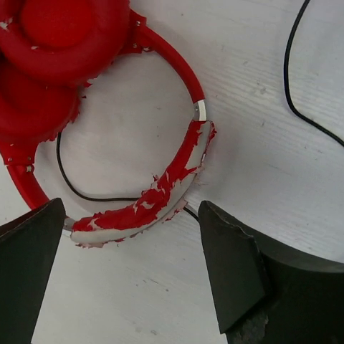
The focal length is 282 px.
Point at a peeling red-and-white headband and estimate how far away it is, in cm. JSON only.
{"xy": [161, 183], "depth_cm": 20.0}
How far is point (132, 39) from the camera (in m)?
0.193
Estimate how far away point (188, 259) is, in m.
0.235
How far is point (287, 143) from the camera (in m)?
0.193
